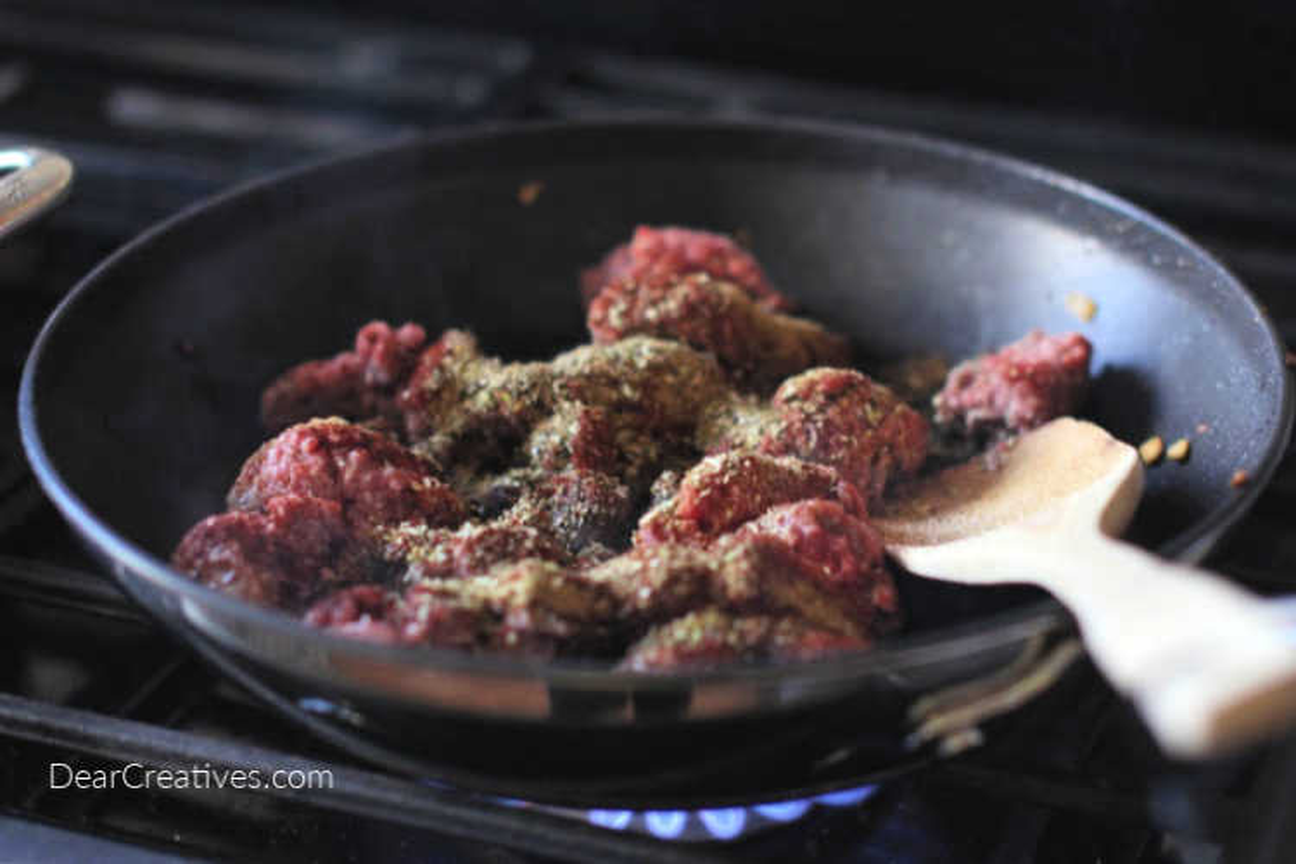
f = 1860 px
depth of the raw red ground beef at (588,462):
40.7 cm.
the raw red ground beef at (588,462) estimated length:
19.0 cm.
